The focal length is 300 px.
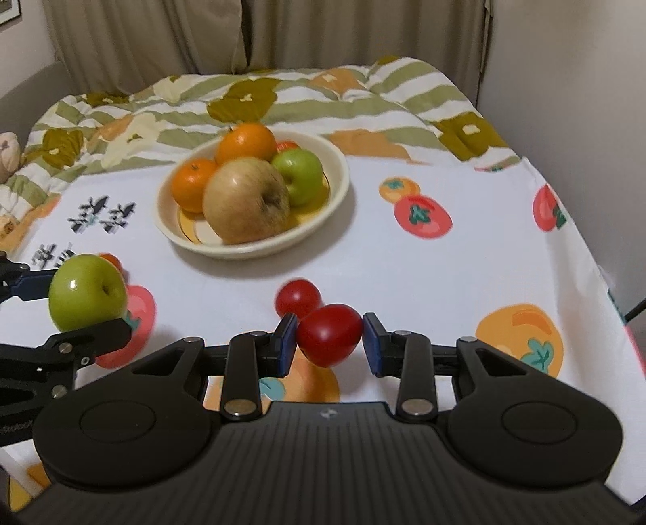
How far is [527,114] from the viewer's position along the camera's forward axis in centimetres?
79.1

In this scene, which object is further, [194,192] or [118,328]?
[194,192]

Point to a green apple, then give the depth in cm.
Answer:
(299, 176), 25.8 cm

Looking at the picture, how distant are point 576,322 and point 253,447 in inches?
9.95

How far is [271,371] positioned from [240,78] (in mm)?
1110

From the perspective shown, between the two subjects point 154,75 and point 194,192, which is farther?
point 154,75

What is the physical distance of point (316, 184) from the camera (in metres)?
0.267

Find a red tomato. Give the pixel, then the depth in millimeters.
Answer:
(329, 339), 125 millimeters

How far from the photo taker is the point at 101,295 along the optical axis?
123 millimetres

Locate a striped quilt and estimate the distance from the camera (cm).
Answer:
[283,97], 78.1 cm

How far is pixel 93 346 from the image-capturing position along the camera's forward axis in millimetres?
106

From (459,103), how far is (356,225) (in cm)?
76.9

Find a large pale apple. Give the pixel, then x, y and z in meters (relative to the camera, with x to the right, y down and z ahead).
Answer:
[246,200], at (-0.056, -0.034, 0.206)

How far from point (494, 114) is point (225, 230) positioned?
4.071 feet

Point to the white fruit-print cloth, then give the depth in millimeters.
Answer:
(404, 263), 248 millimeters

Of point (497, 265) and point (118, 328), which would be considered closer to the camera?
point (118, 328)

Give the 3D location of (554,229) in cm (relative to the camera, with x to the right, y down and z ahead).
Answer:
(23.0, -1.8, 24.1)

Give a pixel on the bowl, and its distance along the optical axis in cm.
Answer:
(337, 162), 29.4 cm

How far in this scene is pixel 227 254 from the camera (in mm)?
217

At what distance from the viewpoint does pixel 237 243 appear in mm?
226

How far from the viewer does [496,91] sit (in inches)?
37.98

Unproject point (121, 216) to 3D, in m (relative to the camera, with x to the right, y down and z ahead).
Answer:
(-0.244, -0.038, 0.298)

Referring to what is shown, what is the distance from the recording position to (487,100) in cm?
105.4
